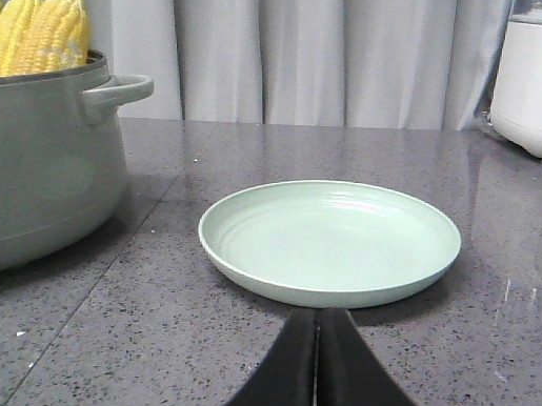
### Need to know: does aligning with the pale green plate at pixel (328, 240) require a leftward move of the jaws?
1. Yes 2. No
2

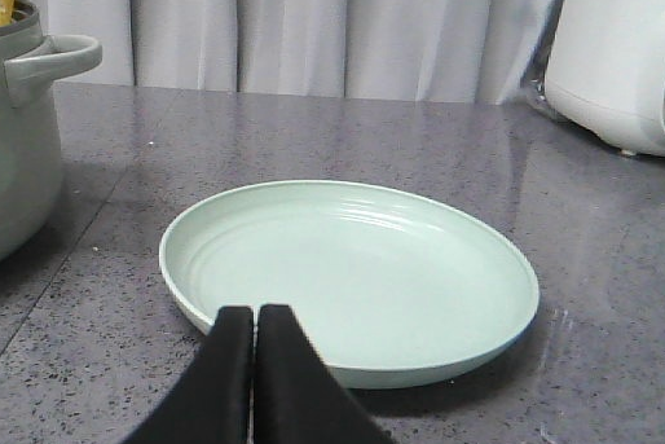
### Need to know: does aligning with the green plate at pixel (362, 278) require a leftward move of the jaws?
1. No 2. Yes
1

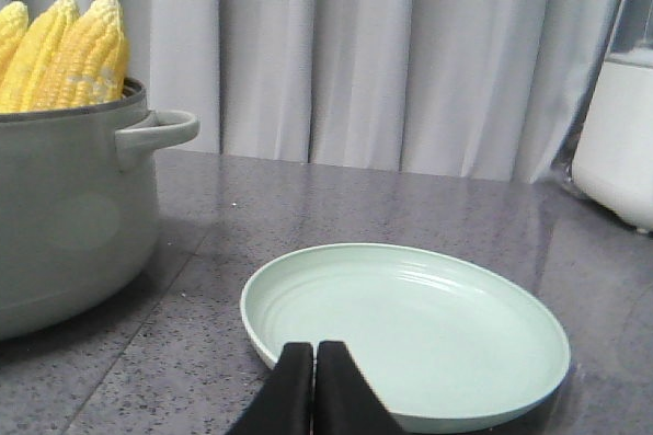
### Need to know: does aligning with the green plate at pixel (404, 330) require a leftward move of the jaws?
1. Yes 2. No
2

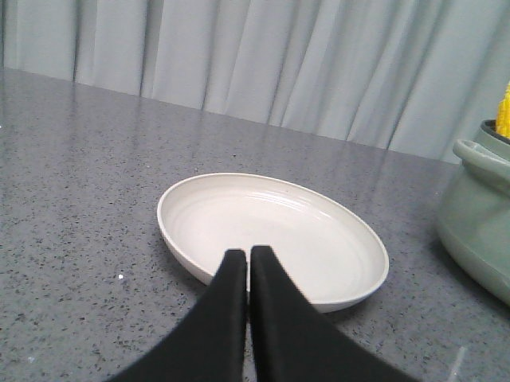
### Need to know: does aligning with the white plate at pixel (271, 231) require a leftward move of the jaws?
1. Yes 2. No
2

